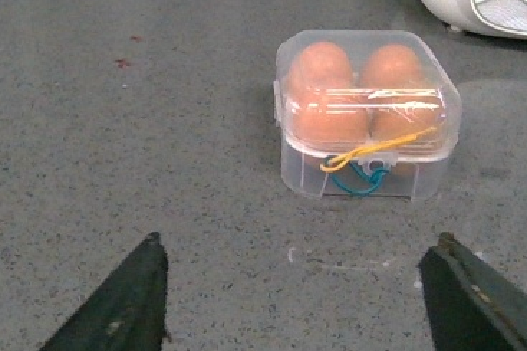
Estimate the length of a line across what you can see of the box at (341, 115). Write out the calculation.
Real span ≈ 10.1 cm
Edges: (276, 115), (460, 115)
Apparent span = 460 - 276 = 184 px
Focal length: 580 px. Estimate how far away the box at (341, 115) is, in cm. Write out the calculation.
Distance = focal length * real span / apparent span = 580 * 10.1 / 184 = 31.8 cm
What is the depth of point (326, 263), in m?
0.29
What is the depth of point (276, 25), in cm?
54.7
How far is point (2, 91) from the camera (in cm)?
41.5
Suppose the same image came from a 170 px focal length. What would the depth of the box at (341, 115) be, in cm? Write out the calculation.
Distance = focal length * real span / apparent span = 170 * 10.1 / 184 = 9.3 cm
